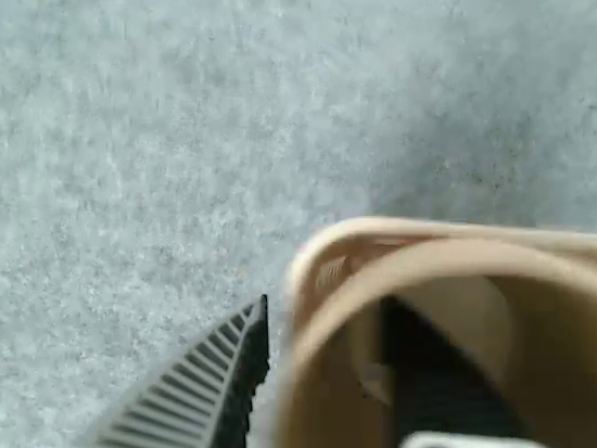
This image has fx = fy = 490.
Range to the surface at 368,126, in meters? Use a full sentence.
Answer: The surface at 368,126 has a depth from the camera of 0.240 m.
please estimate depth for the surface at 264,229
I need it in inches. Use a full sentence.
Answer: In camera coordinates, the surface at 264,229 has a depth of 9.9 in.
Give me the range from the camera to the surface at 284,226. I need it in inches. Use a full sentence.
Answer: The surface at 284,226 sits 9.9 in from the camera.
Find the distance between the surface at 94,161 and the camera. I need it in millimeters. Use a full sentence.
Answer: The depth of the surface at 94,161 is 243 mm.
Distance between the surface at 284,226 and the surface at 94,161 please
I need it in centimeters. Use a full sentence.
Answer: The real-world distance between the surface at 284,226 and the surface at 94,161 is approximately 9.9 cm.
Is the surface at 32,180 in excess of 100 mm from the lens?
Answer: Yes
